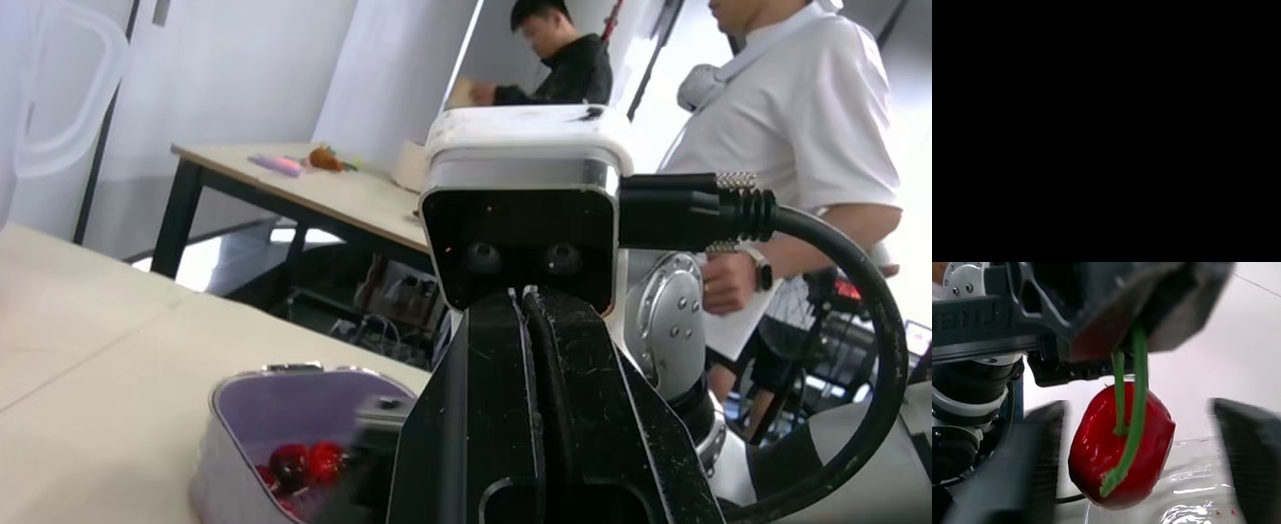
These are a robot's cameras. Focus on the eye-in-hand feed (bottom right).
- the spot at (1127,332) camera depth: 6.2 centimetres
- the spot at (996,406) camera distance: 26.1 centimetres
- depth reading for the spot at (958,393): 23.1 centimetres
- Distance (the spot at (936,395), the spot at (984,428)): 5.9 centimetres
- lens-to-spot at (981,312) distance: 9.9 centimetres
- farthest of the spot at (1076,458) and the spot at (984,428): The spot at (984,428)
- camera range to the spot at (936,395): 23.1 centimetres
